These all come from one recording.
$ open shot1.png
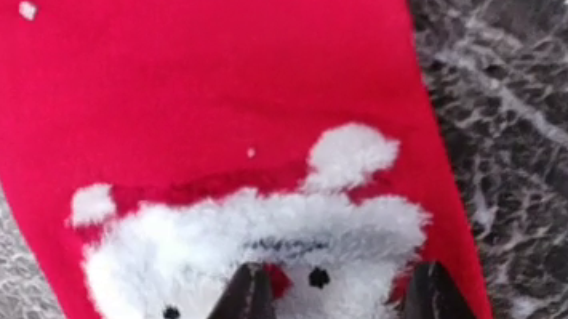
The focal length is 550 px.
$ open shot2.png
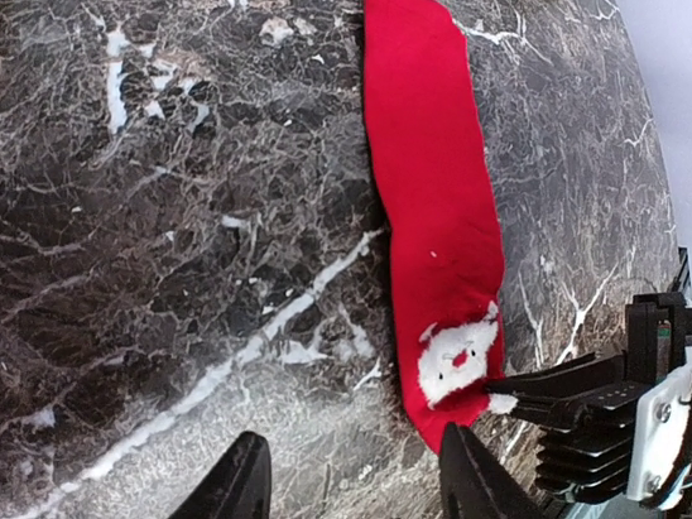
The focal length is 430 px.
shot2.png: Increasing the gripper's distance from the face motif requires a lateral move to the left.
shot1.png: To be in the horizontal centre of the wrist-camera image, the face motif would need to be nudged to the right.
